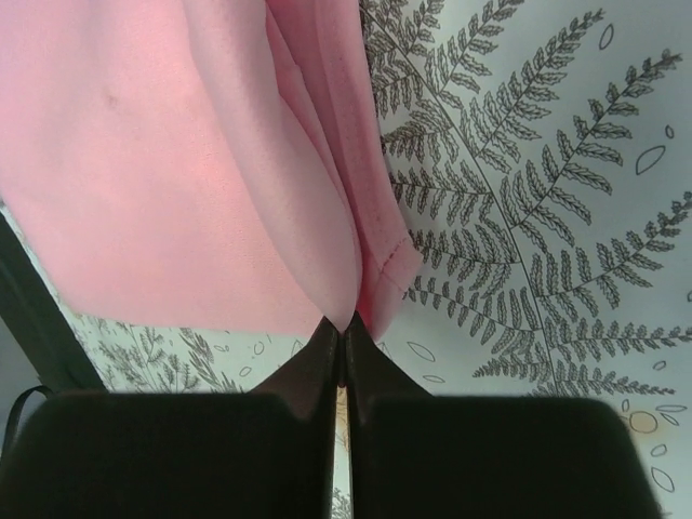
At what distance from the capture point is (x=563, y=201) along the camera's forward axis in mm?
120

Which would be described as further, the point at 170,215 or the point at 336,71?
the point at 170,215

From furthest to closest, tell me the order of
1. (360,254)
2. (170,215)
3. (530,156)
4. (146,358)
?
(146,358) > (170,215) > (360,254) > (530,156)

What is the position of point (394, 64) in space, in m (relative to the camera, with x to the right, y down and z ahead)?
(0.014, -0.060, 0.126)

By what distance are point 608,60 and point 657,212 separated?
41 millimetres

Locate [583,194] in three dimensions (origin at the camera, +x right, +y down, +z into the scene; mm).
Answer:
(66, -19, 117)

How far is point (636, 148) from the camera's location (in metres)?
0.107

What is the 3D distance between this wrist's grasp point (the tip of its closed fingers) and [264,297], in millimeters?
38

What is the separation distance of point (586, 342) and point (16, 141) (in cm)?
23.7

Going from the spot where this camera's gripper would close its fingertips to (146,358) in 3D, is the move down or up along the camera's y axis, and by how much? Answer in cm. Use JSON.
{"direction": "down", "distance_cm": 4.4}

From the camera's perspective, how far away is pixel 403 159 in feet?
0.452

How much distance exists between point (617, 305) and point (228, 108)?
5.01 inches

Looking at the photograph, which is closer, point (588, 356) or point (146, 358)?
point (588, 356)

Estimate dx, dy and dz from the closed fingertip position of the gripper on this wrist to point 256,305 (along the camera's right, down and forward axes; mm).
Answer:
(-35, -2, 25)

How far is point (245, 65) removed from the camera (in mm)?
114

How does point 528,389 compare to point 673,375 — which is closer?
point 673,375

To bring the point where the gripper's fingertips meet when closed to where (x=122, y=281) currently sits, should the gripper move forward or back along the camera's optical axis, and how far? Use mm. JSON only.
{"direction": "forward", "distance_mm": 52}

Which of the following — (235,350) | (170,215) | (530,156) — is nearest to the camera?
(530,156)

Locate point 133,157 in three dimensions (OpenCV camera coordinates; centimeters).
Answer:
(-8.0, -4.0, 15.9)

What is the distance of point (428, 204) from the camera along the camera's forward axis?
14.0 centimetres

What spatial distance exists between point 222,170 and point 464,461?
135 mm

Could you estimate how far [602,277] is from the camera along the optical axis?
124mm

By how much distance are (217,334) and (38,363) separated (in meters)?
0.281

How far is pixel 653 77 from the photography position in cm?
9.9

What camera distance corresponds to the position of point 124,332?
0.284 m

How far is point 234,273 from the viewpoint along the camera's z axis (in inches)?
6.66

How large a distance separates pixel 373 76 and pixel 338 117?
0.054 feet
